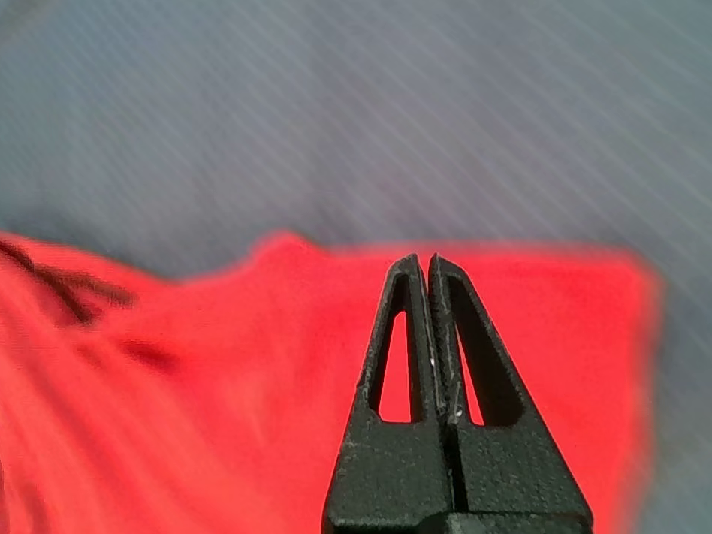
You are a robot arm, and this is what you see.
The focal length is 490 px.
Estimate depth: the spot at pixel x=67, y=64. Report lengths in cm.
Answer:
approximately 21.2 centimeters
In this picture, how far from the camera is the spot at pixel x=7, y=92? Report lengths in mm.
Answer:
approximately 235 millimeters
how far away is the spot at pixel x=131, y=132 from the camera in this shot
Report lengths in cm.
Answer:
approximately 20.2 centimeters
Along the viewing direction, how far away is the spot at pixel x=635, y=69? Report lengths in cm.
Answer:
approximately 12.6 centimeters
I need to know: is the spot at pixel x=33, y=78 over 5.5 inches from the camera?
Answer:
yep
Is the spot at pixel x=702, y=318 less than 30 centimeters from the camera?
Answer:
yep
